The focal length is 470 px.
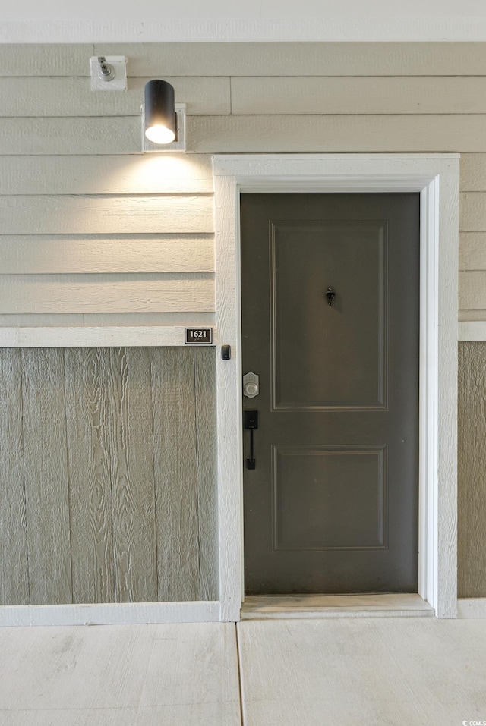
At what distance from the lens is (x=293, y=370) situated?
219cm

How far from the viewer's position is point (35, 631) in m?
2.05

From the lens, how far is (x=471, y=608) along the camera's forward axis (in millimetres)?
2113

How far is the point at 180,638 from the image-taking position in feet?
6.50

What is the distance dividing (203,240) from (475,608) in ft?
6.77

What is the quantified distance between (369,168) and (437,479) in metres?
1.41

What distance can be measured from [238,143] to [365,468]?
5.20 ft

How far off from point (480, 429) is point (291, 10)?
199 centimetres

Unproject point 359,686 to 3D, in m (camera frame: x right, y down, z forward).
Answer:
(0.42, 1.18, 1.70)

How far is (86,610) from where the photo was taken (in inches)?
82.4

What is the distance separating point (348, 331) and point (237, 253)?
0.63 m

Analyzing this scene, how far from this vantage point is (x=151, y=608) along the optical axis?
6.88ft

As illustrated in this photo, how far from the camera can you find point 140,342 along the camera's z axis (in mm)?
2059

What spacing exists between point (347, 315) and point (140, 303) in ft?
3.10

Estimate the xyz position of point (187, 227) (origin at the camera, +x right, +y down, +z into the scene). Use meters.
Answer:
(-0.24, -0.59, 2.05)

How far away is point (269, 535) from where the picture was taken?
2217 millimetres

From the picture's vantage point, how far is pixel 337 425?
2.20 meters

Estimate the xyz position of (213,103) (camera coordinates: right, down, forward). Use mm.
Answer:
(-129, -1118, 2012)

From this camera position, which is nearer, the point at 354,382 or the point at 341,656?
the point at 341,656
